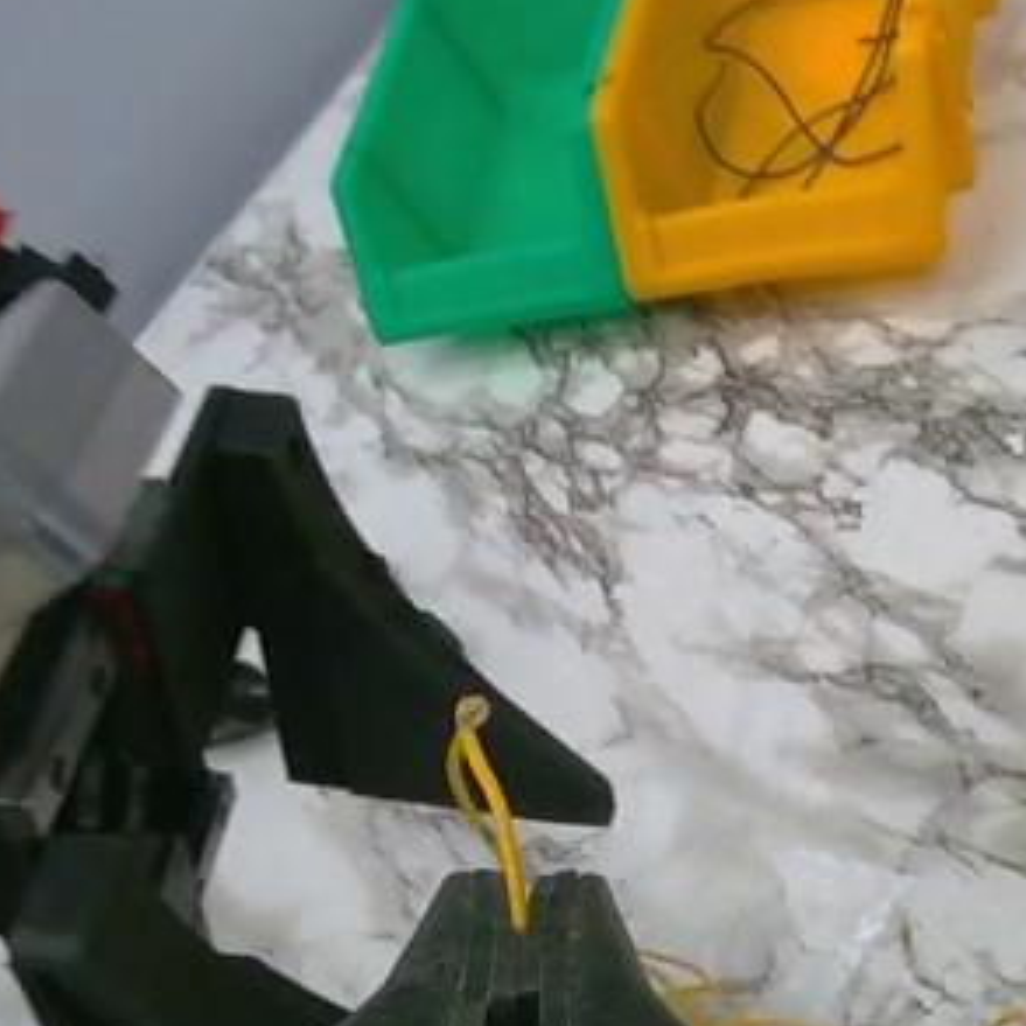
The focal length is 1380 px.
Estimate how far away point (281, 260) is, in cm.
68.7
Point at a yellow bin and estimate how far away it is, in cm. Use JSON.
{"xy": [779, 124], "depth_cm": 55.3}
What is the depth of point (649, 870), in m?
0.443
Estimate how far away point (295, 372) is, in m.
0.643
